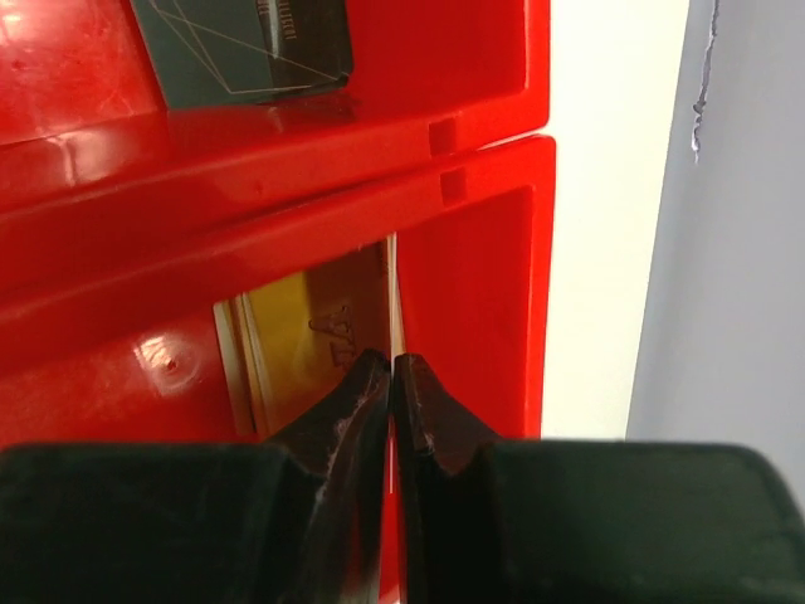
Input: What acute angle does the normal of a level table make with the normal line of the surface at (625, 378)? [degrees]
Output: 0°
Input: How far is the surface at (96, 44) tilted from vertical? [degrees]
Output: 88°
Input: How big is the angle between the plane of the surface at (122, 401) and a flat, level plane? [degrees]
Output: 2°
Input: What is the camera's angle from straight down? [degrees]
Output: 43°
